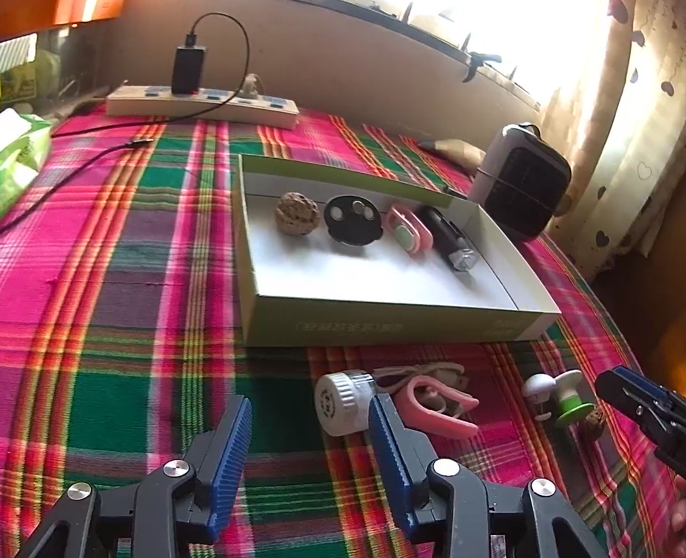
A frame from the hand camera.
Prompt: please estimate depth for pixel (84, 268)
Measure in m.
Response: 0.153 meters.

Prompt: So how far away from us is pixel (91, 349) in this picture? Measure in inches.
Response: 4.8 inches.

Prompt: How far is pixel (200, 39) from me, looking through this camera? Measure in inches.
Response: 17.4 inches.

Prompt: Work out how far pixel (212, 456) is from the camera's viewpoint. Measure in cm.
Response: 7.5 centimeters.

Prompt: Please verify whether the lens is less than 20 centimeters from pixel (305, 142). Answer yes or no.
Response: No.

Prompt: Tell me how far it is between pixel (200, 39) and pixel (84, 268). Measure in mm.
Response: 514 millimeters.

